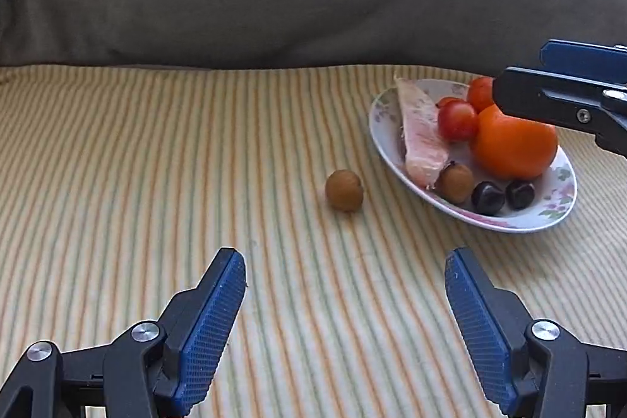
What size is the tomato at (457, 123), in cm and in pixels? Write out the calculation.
Actual size ≈ 3.1 cm
Endpoints: (457, 100), (457, 141)
Size in pixels = 141 - 100 = 41 px
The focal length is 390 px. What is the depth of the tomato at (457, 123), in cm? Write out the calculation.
Distance from the camera = focal length · actual size / size in pixels = 390 · 3.1 / 41 = 29.5 cm
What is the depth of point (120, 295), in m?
0.175
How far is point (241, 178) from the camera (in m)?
0.259
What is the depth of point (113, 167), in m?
0.239
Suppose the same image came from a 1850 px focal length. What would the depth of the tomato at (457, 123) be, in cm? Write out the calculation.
Distance from the camera = focal length · actual size / size in pixels = 1850 · 3.1 / 41 = 139.9 cm
